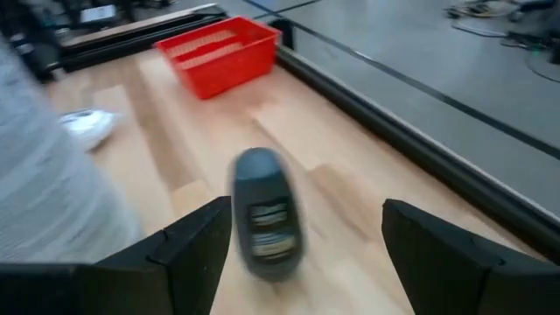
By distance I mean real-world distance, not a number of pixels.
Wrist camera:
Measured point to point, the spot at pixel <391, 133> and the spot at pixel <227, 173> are 17.9 cm apart.
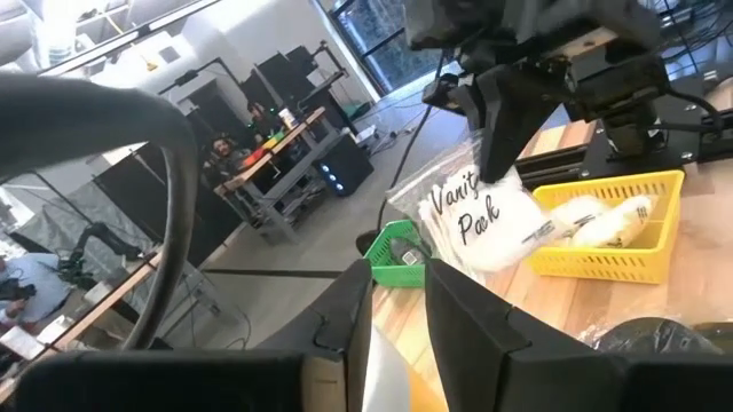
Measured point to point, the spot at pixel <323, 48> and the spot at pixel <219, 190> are 214.3 cm apart.
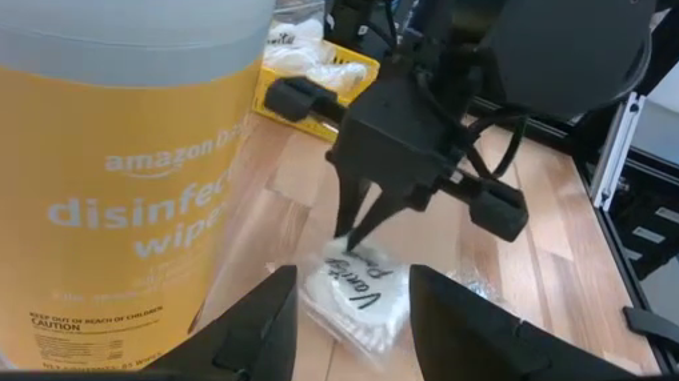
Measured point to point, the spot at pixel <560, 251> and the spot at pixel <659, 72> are 27.2 cm apart.
